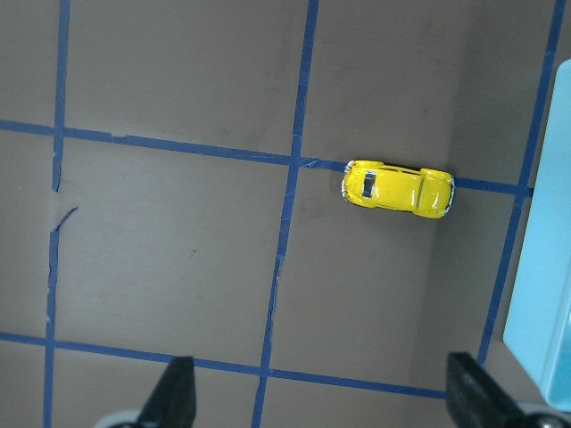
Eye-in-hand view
the car size along longest axis (cm): 10.8
the car aperture needed (cm): 4.2
depth to the car (cm): 40.7
